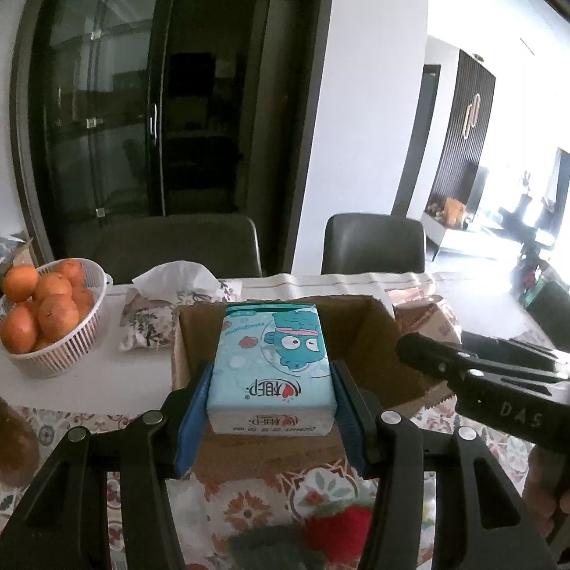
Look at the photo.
the blue tissue pack at (270,382) grip opening: 48 millimetres
farther one between the floral tissue pouch at (146,319) and the blue tissue pack at (270,382): The floral tissue pouch
